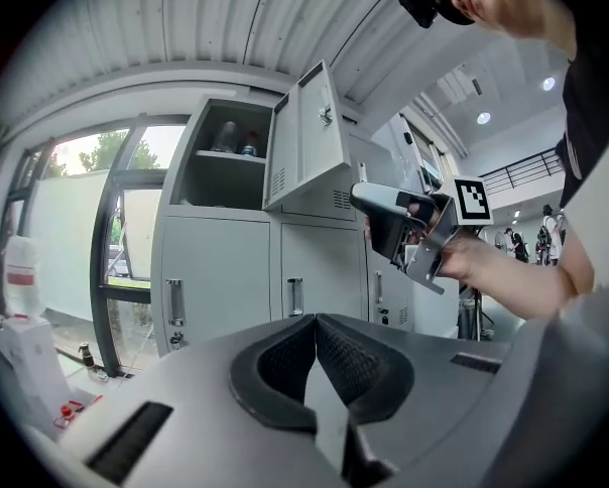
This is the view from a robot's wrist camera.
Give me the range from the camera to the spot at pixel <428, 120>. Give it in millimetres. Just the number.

2652

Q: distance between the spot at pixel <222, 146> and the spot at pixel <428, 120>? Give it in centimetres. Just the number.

513.4

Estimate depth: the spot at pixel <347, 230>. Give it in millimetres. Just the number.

484

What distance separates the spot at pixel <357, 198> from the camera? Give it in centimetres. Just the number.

19.3

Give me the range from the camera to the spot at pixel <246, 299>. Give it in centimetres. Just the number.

34.2

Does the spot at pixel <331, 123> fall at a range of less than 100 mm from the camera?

no

